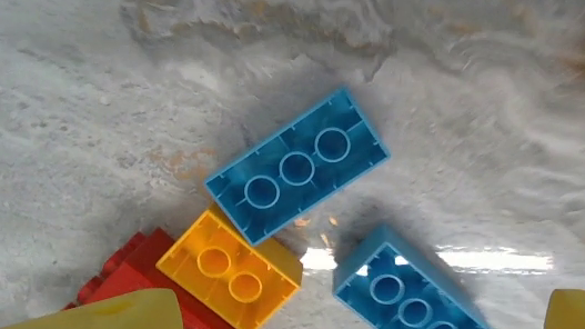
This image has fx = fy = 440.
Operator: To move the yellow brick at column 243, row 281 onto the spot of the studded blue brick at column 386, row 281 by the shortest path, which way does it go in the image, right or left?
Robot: right
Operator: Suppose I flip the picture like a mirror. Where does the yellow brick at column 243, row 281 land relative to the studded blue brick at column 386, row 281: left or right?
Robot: right
